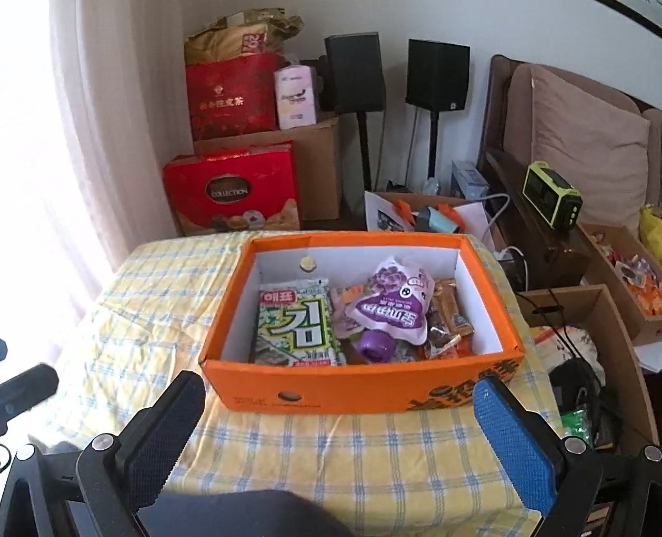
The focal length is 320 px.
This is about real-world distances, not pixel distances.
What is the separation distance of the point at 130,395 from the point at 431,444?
30.2 centimetres

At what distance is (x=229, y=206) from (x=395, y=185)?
1.936 ft

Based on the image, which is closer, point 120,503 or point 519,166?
point 120,503

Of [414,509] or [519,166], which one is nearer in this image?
[414,509]

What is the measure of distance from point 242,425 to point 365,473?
11.5 cm

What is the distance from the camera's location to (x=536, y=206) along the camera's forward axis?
22.62 inches

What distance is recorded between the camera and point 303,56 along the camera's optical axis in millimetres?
924

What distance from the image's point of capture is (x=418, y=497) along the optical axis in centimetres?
19.1

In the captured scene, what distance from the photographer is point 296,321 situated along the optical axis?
319mm

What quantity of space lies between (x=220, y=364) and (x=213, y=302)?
0.597 feet

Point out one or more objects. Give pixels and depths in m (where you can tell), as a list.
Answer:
- orange box (362,389): 0.230 m
- green seaweed packet (298,326): 0.313 m
- brown sofa (610,142)
- purple grape pouch (391,308): 0.299 m
- red gift box (234,189): 0.740 m

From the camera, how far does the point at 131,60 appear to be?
0.438m

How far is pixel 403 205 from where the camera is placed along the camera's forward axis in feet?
2.649

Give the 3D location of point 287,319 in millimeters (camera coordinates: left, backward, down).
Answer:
(44, -321, 51)

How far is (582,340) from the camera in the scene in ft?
1.463

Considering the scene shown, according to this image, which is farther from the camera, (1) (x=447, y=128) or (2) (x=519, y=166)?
(1) (x=447, y=128)

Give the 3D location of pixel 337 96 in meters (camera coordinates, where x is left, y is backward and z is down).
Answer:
(-0.015, -0.792, -0.467)

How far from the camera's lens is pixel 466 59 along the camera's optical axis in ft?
2.507
